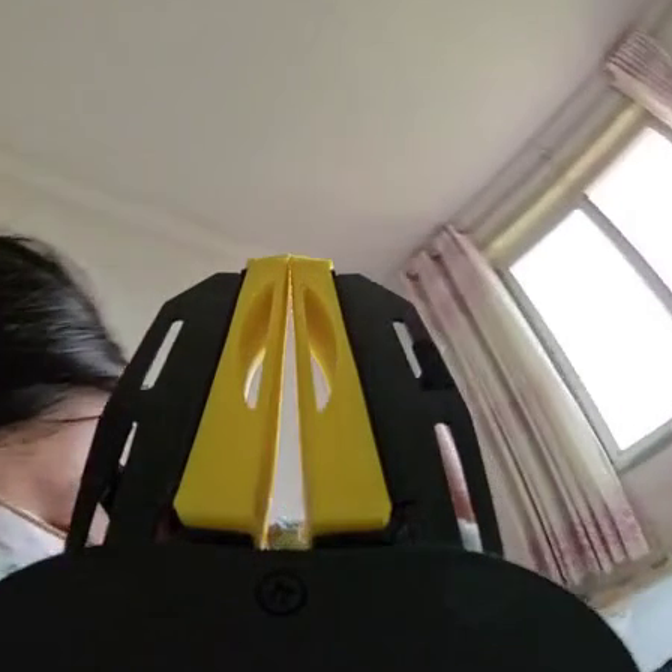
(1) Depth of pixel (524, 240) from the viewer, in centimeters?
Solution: 313.9 centimeters
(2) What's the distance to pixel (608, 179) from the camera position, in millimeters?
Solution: 2709 millimeters
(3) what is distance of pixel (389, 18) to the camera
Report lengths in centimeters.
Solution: 202.1 centimeters
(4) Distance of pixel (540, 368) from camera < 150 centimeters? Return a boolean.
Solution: false
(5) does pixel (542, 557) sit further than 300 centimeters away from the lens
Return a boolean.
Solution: false
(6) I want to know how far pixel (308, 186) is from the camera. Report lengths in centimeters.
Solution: 279.3 centimeters
